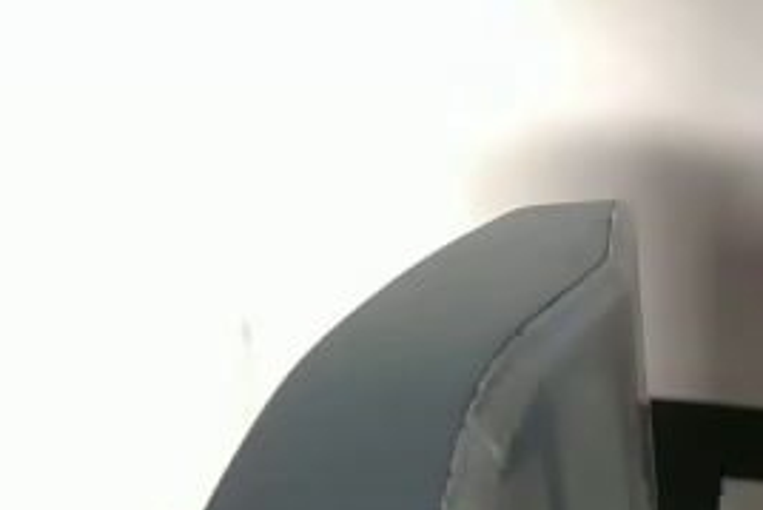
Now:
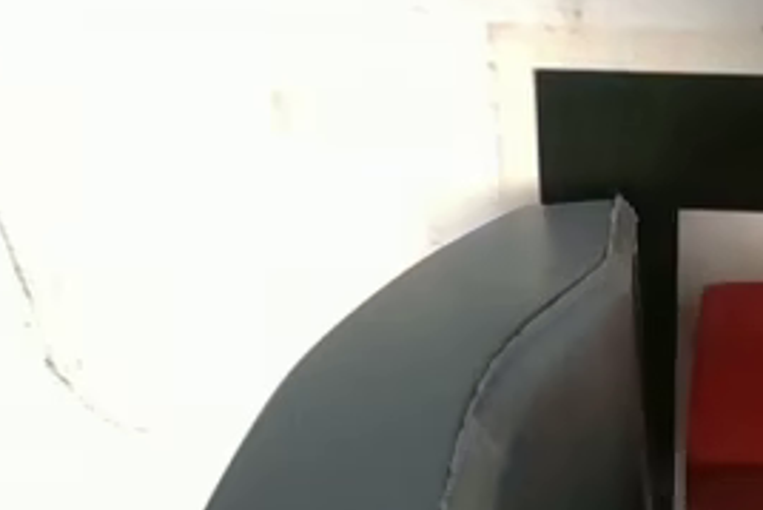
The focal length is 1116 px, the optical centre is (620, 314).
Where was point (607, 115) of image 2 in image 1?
[687, 424]
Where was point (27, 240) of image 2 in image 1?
hidden
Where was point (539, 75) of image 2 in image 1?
[647, 399]
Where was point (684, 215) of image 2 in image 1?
[728, 483]
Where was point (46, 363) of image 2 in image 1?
out of view
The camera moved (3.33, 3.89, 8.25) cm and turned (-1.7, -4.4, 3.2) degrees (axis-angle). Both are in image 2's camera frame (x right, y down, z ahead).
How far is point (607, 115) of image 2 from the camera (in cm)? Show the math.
In image 1: (687, 424)
Lens distortion: small
With the camera's turn undone = (687, 424) rotated by (1.7, 4.4, -3.2) degrees = (778, 385)
Parallax in y = 385 - 115 = 270 px
Pixels from centre = 385 - 314 = 71 px
Depth = (focal length * move down - pixels from centre * move ahead) / parallax = (1116 * 3.89 - 71 * 8.25) / 270 = (4341.24 - 585.75) / 270 = 3755.49 / 270 = 13.9 cm
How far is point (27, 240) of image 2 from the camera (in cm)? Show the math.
In image 1: hidden, so can't triangulate
Depth ≈ 15.9 cm
